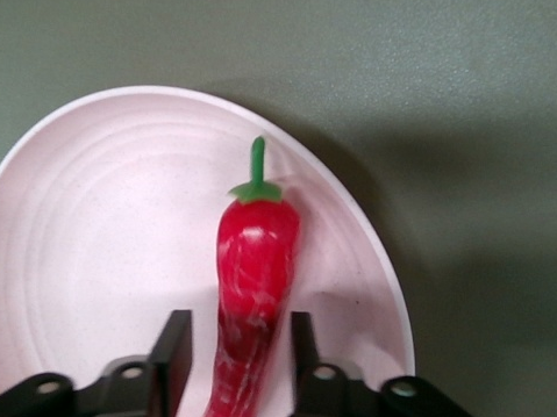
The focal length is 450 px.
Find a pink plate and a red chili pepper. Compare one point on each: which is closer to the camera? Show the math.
Pink plate: at (90, 230), depth ~ 20.4 cm
Red chili pepper: at (256, 266), depth ~ 15.3 cm
Comparison: 15.3 < 20.4
Closer to the camera: red chili pepper
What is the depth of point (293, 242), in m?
0.156
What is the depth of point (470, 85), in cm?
15.5
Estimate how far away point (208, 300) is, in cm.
19.3
